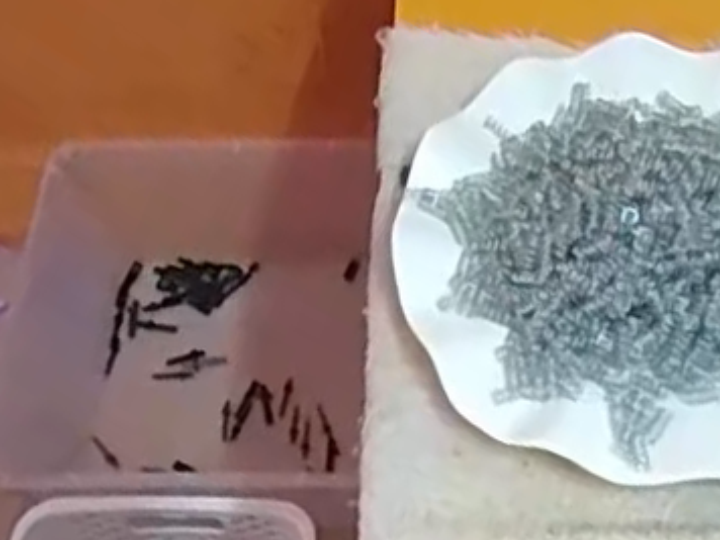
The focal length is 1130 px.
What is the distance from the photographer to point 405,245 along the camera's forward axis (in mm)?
399

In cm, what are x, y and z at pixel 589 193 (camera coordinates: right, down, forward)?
(7.8, -2.6, 38.3)

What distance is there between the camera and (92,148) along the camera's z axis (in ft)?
3.109

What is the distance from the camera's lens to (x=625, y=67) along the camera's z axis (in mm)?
442

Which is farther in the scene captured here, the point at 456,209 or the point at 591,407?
the point at 456,209

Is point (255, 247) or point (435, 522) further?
point (255, 247)

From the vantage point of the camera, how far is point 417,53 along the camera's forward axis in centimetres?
48.6

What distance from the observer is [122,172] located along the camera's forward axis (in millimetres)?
972

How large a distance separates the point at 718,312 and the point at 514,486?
9.0 centimetres

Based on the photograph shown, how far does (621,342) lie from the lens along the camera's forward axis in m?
0.378

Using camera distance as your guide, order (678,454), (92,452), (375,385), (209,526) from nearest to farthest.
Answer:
(678,454) < (375,385) < (209,526) < (92,452)

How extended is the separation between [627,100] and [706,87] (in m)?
0.032

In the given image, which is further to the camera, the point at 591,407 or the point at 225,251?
the point at 225,251

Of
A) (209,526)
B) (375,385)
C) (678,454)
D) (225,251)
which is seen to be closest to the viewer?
(678,454)

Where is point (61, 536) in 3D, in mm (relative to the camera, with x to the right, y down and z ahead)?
(-204, 184, 801)

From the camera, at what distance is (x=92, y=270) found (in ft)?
3.219

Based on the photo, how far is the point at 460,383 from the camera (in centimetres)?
37.1

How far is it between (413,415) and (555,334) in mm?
56

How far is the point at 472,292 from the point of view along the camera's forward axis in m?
0.396

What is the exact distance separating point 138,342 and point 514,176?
0.636 meters

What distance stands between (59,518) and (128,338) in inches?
9.01

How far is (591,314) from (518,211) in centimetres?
5.0

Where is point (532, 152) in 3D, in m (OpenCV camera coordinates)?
(0.065, -0.044, 0.421)
